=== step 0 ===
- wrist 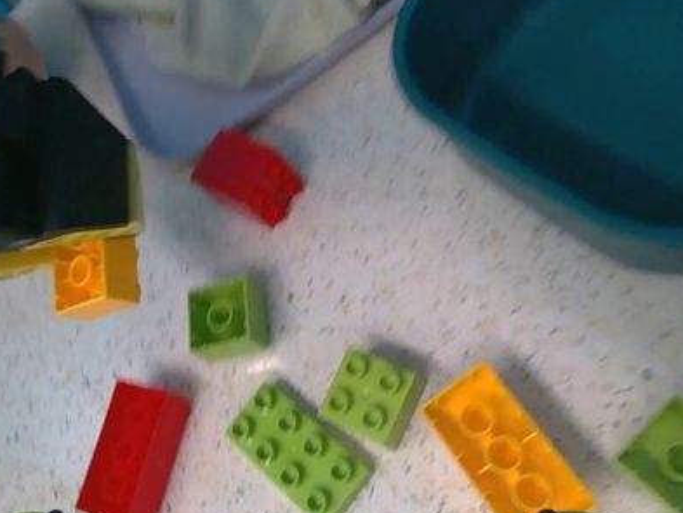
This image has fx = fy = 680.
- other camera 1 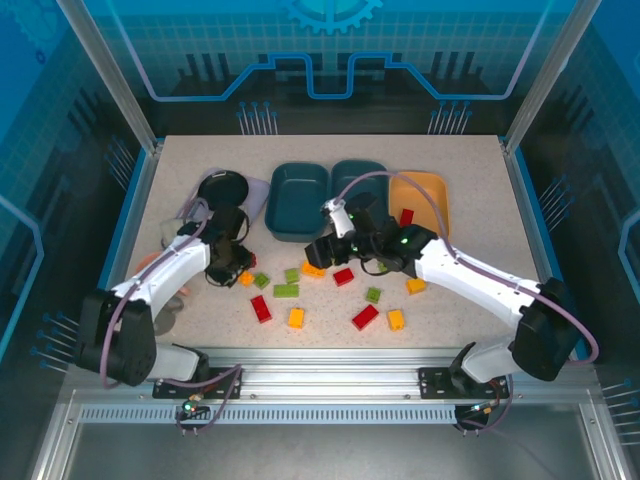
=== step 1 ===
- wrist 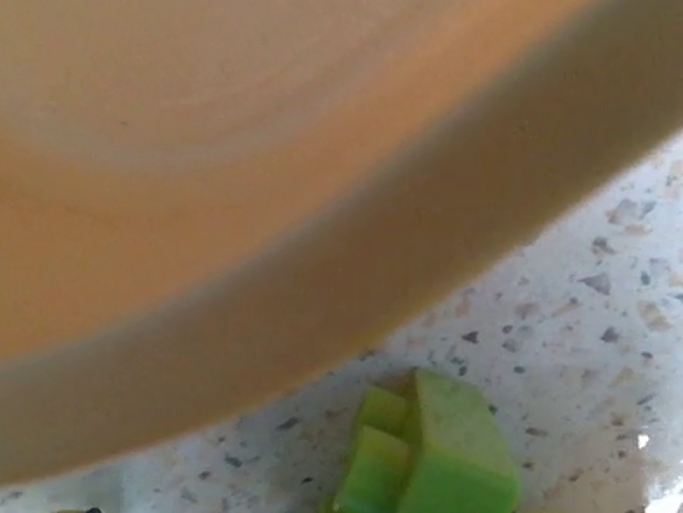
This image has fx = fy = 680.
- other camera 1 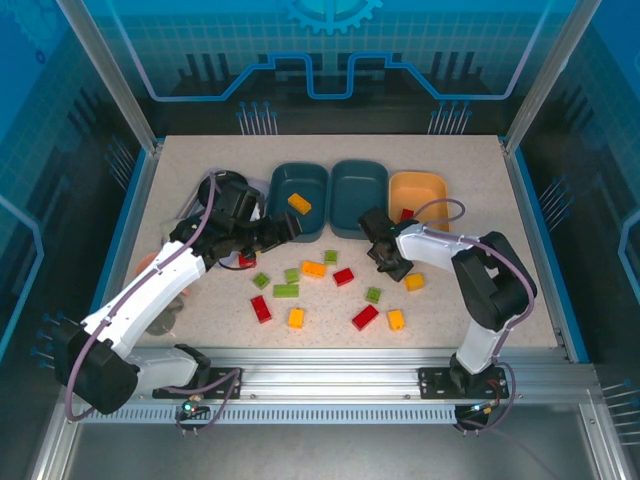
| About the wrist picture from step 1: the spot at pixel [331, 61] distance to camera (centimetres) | 9.0 |
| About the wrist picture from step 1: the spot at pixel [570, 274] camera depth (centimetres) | 9.1 |
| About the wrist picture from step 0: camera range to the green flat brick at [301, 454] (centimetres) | 28.5 |
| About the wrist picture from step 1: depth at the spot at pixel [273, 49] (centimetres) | 9.0 |
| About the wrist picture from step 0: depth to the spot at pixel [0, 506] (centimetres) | 34.1 |
